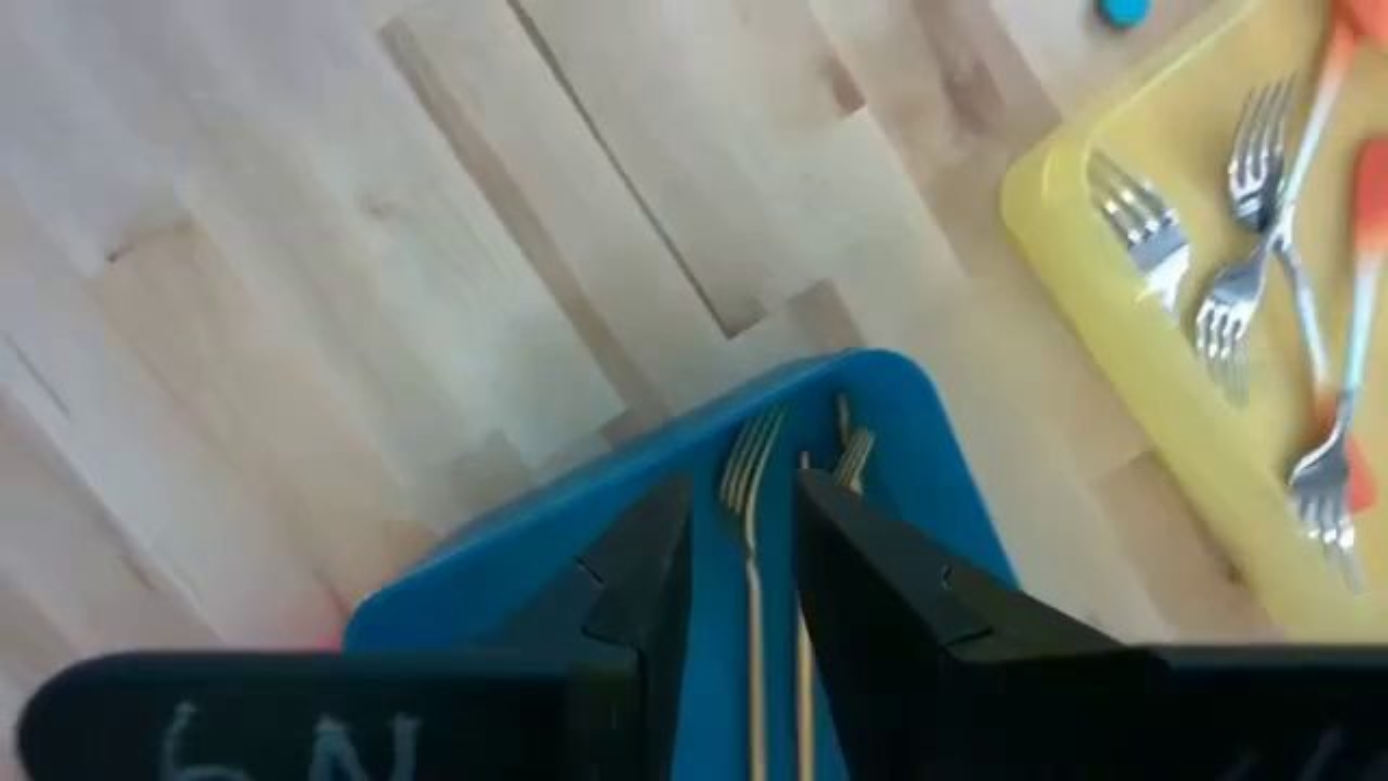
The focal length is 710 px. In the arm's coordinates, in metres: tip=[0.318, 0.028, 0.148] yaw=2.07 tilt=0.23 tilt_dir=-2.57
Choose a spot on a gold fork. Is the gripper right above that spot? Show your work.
Gold fork: at (753, 445)
Going straight down, the gripper lands at: (729, 396)
Offset right in the picture ~ 0.010 m
Offset up in the picture ~ -0.021 m
Picture right, in the arm's axes = (cos(yaw), sin(yaw)) = (cos(2.07), sin(2.07)) = (-0.479, 0.878)
Picture up, in the arm's axes = (-sin(yaw), cos(yaw)) = (-0.878, -0.479)
Move = offset right * picture right + offset up * picture up = 0.010 * (-0.479, 0.878) + (-0.021) * (-0.878, -0.479) = (0.014, 0.019) m
New position = tip + move = (0.318, 0.028) + (0.014, 0.019) = (0.332, 0.047) m
Distance to move = sqrt(0.014**2 + 0.019**2) = 0.024 m
Lined up (within 0.02 m)? 0.024 >= 0.02, so no
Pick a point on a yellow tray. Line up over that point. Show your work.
Yellow tray: at (1163, 120)
Going straight down, the gripper lands at: (729, 396)
Offset right in the picture ~ 0.159 m
Offset up in the picture ~ 0.097 m
Picture right, in the arm's axes = (cos(yaw), sin(yaw)) = (cos(2.07), sin(2.07)) = (-0.479, 0.878)
Picture up, in the arm's axes = (-sin(yaw), cos(yaw)) = (-0.878, -0.479)
Move = offset right * picture right + offset up * picture up = 0.159 * (-0.479, 0.878) + 0.097 * (-0.878, -0.479) = (-0.161, 0.093) m
New position = tip + move = (0.318, 0.028) + (-0.161, 0.093) = (0.157, 0.121) m
Distance to move = sqrt((-0.161)**2 + 0.093**2) = 0.186 m
Lined up to begin with (within 0.02 m)? 0.186 >= 0.02, so no
